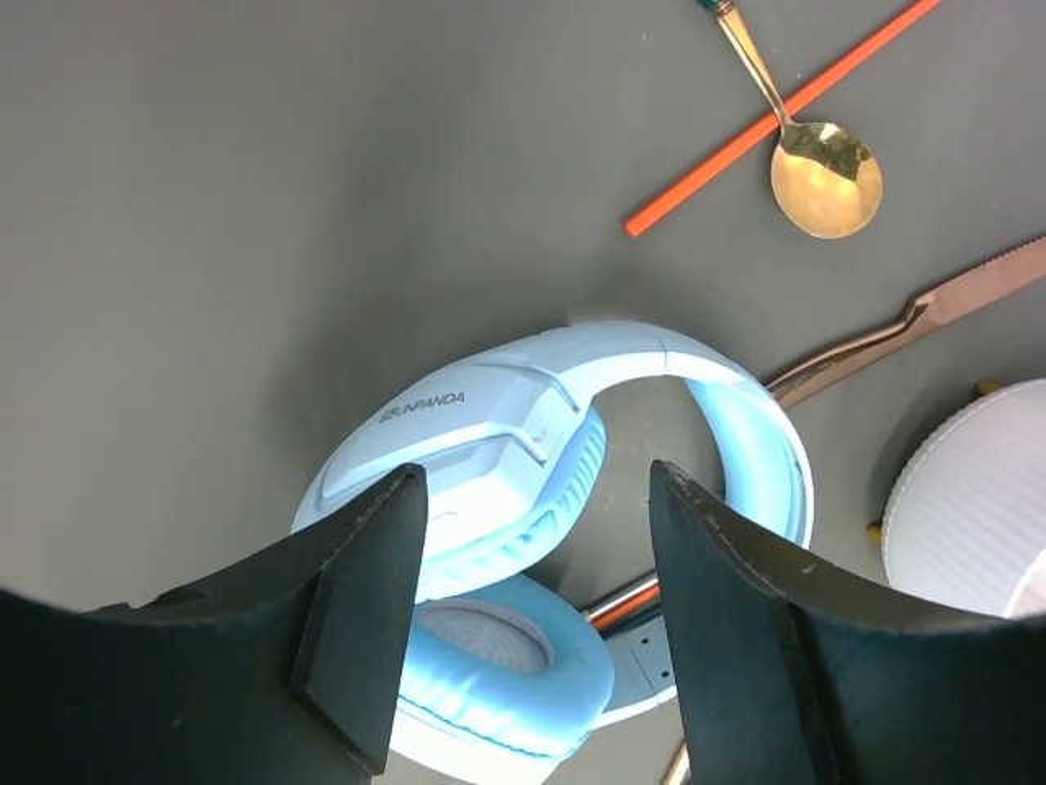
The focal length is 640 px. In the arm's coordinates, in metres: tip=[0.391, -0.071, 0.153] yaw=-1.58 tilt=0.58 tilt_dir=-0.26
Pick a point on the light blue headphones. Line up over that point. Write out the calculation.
Light blue headphones: at (510, 677)
Going straight down, the gripper lands at: (505, 389)
Error right in the image ≈ -0.001 m
Error up in the image ≈ -0.113 m
Image right, in the arm's axes = (cos(yaw), sin(yaw)) = (cos(-1.58), sin(-1.58)) = (-0.009, -1.000)
Image up, in the arm's axes = (-sin(yaw), cos(yaw)) = (1.000, -0.009)
Move = error right × image right + error up × image up = -0.001 × (-0.009, -1.000) + (-0.113) × (1.000, -0.009) = (-0.113, 0.002) m
New position = tip + move = (0.391, -0.071) + (-0.113, 0.002) = (0.278, -0.069) m
Length of the move = √((-0.113)² + 0.002²) = 0.113 m
Lined up to begin with (within 0.02 m)? 0.113 ≥ 0.02, so no
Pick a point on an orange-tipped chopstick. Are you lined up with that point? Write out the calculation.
Orange-tipped chopstick: at (814, 89)
Going straight down, the gripper lands at: (505, 389)
Error right in the image ≈ 0.130 m
Error up in the image ≈ 0.100 m
Image right, in the arm's axes = (cos(yaw), sin(yaw)) = (cos(-1.58), sin(-1.58)) = (-0.009, -1.000)
Image up, in the arm's axes = (-sin(yaw), cos(yaw)) = (1.000, -0.009)
Move = error right × image right + error up × image up = 0.130 × (-0.009, -1.000) + 0.100 × (1.000, -0.009) = (0.099, -0.131) m
New position = tip + move = (0.391, -0.071) + (0.099, -0.131) = (0.490, -0.202) m
Length of the move = √(0.099² + (-0.131)²) = 0.164 m
Lined up (within 0.02 m)? 0.164 ≥ 0.02, so no
